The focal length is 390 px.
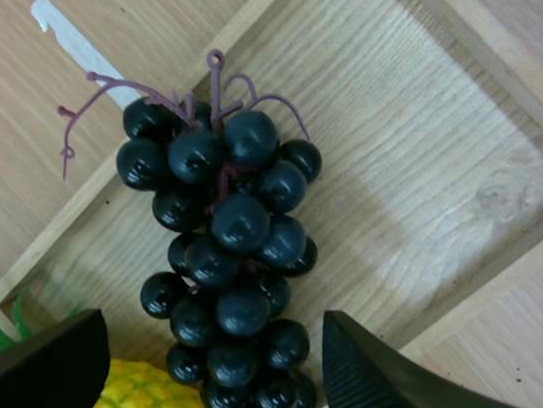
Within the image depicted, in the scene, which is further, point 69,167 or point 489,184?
point 69,167

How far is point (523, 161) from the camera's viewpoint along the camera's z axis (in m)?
0.17

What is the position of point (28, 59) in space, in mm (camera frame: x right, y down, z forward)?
(-128, -76, 202)

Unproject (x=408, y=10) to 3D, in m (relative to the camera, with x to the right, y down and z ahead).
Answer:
(0.057, -0.081, 0.167)

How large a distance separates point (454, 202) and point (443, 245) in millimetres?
19

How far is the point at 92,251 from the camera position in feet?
0.65

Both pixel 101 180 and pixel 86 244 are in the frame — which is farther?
pixel 86 244

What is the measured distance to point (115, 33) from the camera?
194 mm

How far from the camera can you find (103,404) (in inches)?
6.00

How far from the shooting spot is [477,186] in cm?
17.1

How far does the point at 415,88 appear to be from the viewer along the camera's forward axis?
0.17 m

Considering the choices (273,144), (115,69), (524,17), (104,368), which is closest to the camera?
(104,368)

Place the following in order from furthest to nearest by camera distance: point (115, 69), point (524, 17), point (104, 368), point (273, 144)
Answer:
point (115, 69), point (524, 17), point (273, 144), point (104, 368)

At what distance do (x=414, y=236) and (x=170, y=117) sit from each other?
117mm

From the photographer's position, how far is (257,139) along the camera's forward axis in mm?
143

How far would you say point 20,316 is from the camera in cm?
17.2

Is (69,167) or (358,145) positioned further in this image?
(69,167)

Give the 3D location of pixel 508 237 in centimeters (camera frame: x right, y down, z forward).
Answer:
(10.3, 1.4, 17.1)

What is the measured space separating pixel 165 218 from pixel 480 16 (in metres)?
0.14

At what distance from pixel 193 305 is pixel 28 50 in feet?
0.53

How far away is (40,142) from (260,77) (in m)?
0.13

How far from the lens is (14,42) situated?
0.662 feet
